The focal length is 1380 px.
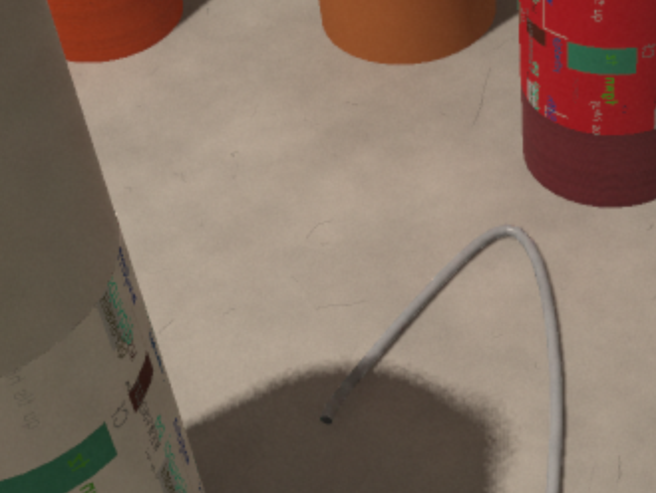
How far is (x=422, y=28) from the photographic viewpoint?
639 millimetres

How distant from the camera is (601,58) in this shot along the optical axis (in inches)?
20.32

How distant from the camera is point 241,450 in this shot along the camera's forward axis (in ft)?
1.66

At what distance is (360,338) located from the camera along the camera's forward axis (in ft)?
1.76
